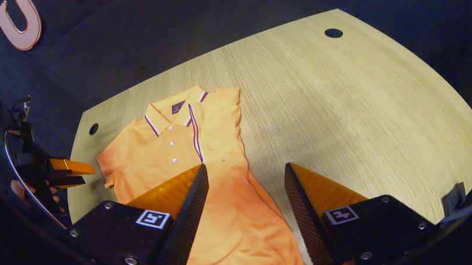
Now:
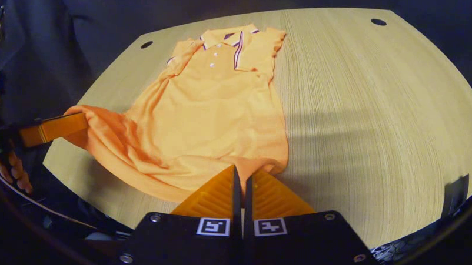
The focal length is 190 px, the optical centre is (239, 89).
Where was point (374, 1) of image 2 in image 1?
[321, 6]
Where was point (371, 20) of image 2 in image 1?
[325, 32]
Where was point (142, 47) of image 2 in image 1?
[90, 133]
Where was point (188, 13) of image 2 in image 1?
[119, 77]
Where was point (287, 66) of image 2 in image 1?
[262, 145]
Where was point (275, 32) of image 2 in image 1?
[228, 93]
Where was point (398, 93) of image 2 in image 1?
[389, 140]
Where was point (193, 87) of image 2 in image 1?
hidden
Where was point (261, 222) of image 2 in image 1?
on the gripper
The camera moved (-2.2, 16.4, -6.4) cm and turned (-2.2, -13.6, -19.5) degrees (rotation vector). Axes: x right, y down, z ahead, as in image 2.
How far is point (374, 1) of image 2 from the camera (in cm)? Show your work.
In image 1: (321, 6)
Lens distortion: too large to triangulate
Estimated depth ≈ 47.5 cm
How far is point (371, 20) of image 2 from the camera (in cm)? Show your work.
In image 1: (325, 32)
Lens distortion: too large to triangulate
Estimated depth ≈ 43.5 cm
